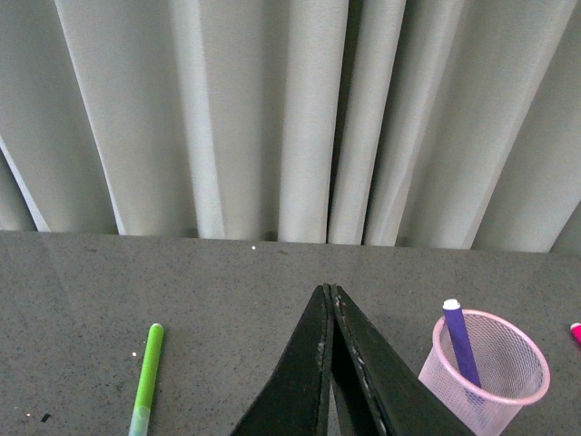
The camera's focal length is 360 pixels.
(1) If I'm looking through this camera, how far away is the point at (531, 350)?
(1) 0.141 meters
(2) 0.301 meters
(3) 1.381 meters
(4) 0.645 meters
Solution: (2)
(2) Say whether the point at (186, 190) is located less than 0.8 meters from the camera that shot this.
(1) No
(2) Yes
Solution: (2)
